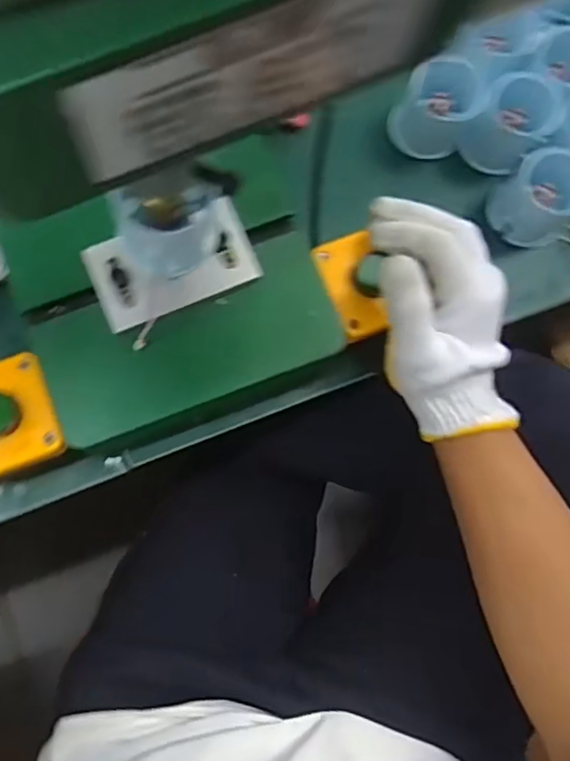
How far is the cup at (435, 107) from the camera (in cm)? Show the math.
Edges: (465, 57), (409, 157)
Actual size ≈ 8.8 cm
Size in pixels = √((465 − 409)² + (157 − 57)²) = 115 px
Focal length ≈ 600 px
Depth = focal length × actual size / size in pixels = 600 × 8.8 / 115 = 45.9 cm
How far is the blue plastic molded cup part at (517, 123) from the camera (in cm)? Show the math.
Edges: (552, 79), (467, 164)
Actual size ≈ 9.1 cm
Size in pixels = √((552 − 467)² + (164 − 79)²) = 120 px
Depth = focal length × actual size / size in pixels = 600 × 9.1 / 120 = 45.5 cm
